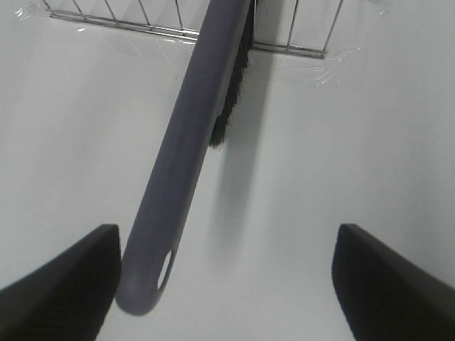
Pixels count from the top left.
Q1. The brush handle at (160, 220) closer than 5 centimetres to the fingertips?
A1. no

